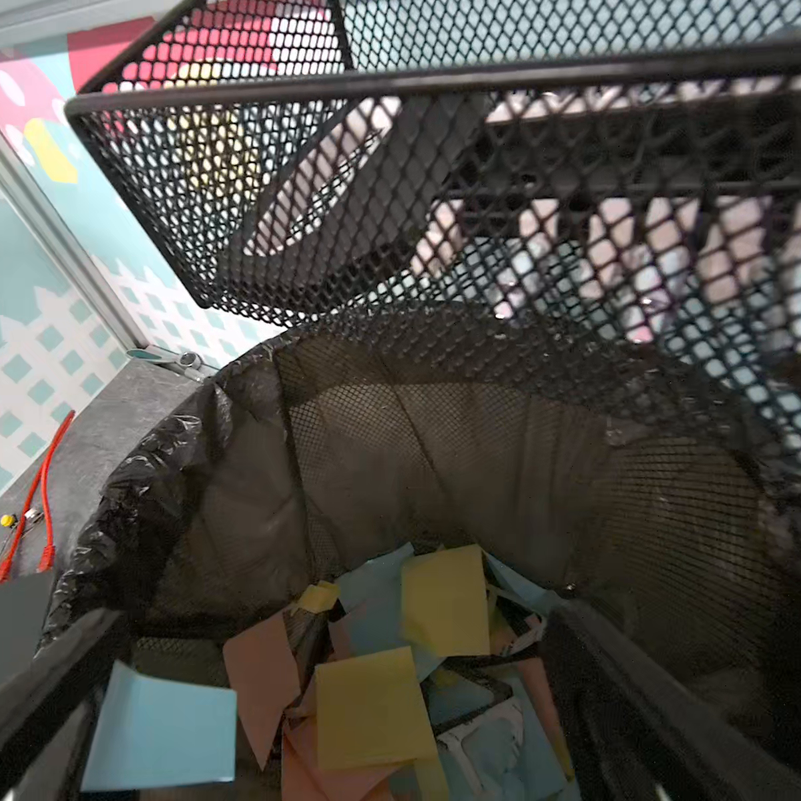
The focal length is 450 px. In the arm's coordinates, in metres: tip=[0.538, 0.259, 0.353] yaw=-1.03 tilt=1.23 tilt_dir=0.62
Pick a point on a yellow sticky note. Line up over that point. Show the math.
Yellow sticky note: pixel (374, 721)
Spot straight below the gripper: (422, 780)
Offset right in the picture ≈ -0.029 m
Offset up in the picture ≈ 0.031 m
Picture right, in the arm's axes = (cos(yaw), sin(yaw)) = (cos(-1.03), sin(-1.03)) = (0.515, -0.857)
Picture up, in the arm's axes = (-sin(yaw), cos(yaw)) = (0.857, 0.515)
Move = offset right × picture right + offset up × picture up = -0.029 × (0.515, -0.857) + 0.031 × (0.857, 0.515) = (0.012, 0.041) m
New position = tip + move = (0.538, 0.259) + (0.012, 0.041) = (0.550, 0.300) m
Length of the move = √(0.012² + 0.041²) = 0.043 m
Lined up already (within 0.02 m)? 0.043 ≥ 0.02, so no
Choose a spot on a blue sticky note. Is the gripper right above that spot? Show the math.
Blue sticky note: pixel (378, 571)
Spot straight below the gripper: (422, 780)
Offset right in the picture ≈ -0.023 m
Offset up in the picture ≈ 0.133 m
Picture right, in the arm's axes = (cos(yaw), sin(yaw)) = (cos(-1.03), sin(-1.03)) = (0.515, -0.857)
Picture up, in the arm's axes = (-sin(yaw), cos(yaw)) = (0.857, 0.515)
Move = offset right × picture right + offset up × picture up = -0.023 × (0.515, -0.857) + 0.133 × (0.857, 0.515) = (0.102, 0.088) m
New position = tip + move = (0.538, 0.259) + (0.102, 0.088) = (0.640, 0.347) m
Length of the move = √(0.102² + 0.088²) = 0.135 m
Lined up (within 0.02 m)? 0.135 ≥ 0.02, so no
